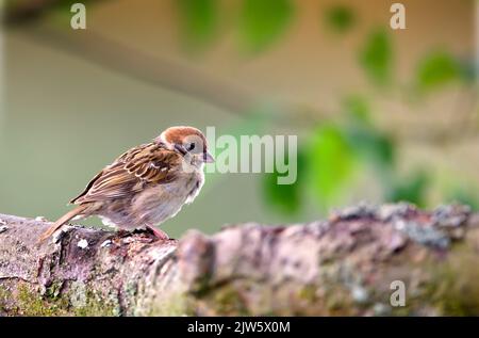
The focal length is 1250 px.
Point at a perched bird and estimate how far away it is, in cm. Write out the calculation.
Position in the image: (146, 183)
Edges: (39, 239), (205, 149)
Span in the image = √((205 − 39)² + (239 − 149)²) = 189 px
True span ≈ 11.3 cm
Depth = focal length × true span ÷ span in the image = 1250 × 11.3 ÷ 189 = 74.7 cm
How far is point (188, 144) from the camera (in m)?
0.71
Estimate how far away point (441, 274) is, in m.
0.53
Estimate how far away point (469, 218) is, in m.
0.54
